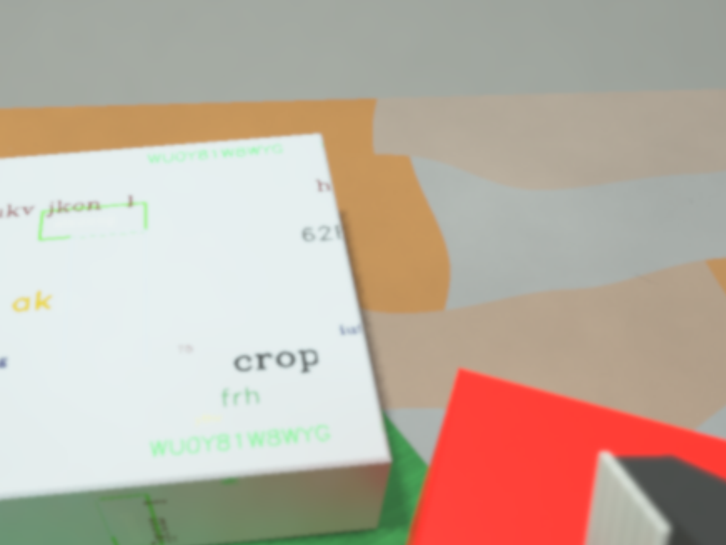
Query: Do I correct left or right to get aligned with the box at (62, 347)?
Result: left
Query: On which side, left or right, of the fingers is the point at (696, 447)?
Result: right
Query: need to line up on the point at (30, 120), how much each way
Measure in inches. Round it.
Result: 3 in to the left, then 1 in up
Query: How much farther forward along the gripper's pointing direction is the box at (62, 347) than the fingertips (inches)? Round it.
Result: 3 in
